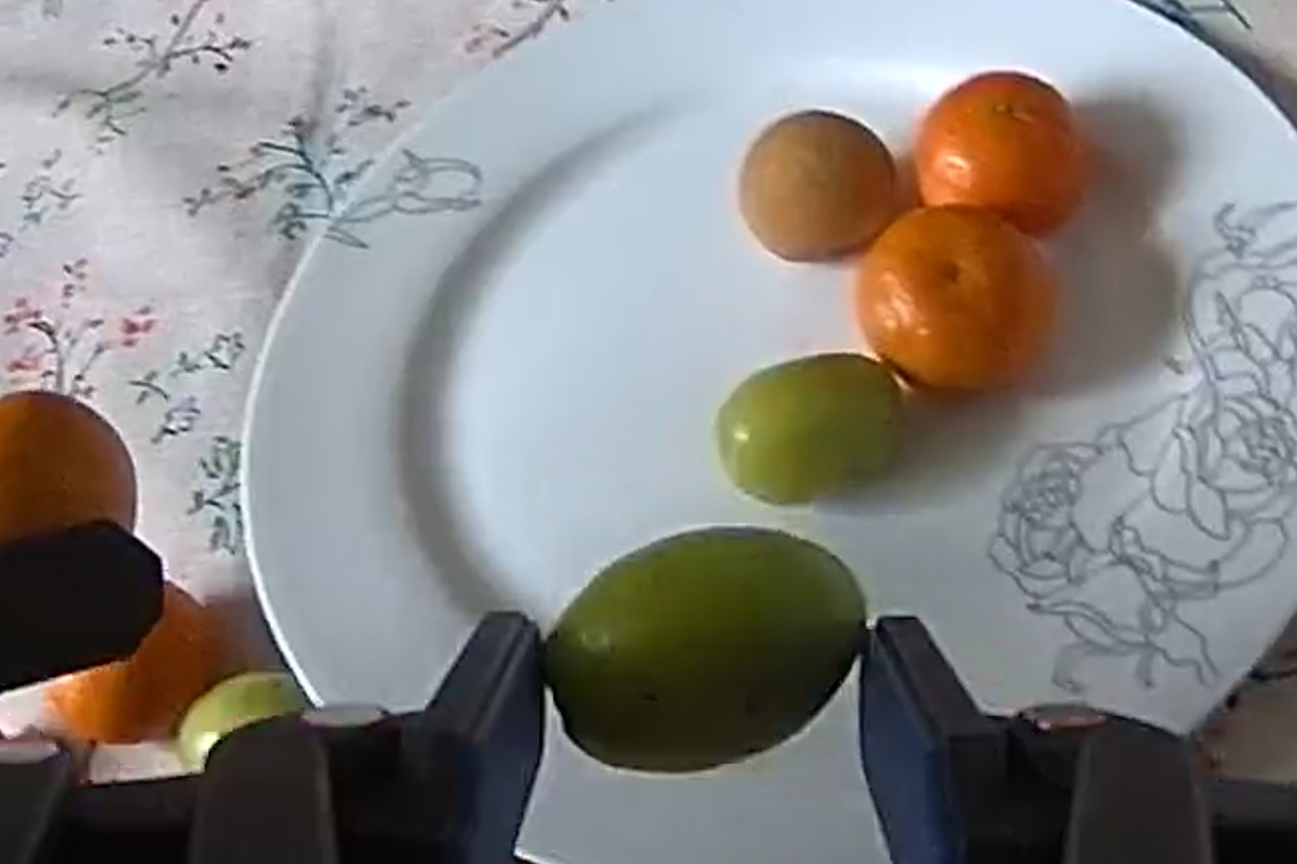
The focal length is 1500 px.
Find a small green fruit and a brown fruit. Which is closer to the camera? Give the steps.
Small green fruit: at (810, 427), depth: about 24.0 cm
Brown fruit: at (816, 187), depth: about 27.2 cm
Comparison: 24.0 < 27.2
Answer: small green fruit
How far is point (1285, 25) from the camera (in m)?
0.285
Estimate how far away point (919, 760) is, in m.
0.104
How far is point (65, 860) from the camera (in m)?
0.082
